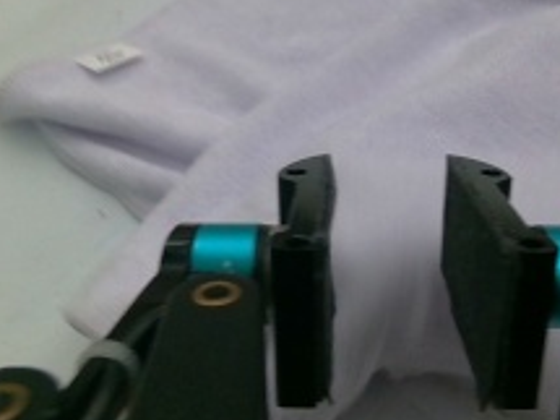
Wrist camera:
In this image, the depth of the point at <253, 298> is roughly 7.1 centimetres.
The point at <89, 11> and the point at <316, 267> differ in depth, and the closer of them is the point at <316, 267>.
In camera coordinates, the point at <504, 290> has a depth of 7.3 centimetres.
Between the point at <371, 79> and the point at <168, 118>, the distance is 9.5 centimetres.
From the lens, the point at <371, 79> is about 24.5 centimetres away.
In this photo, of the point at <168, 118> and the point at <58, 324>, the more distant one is the point at <168, 118>.
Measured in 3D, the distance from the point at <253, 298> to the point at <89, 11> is 30.3 centimetres.
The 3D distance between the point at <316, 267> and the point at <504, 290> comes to 2.5 centimetres.
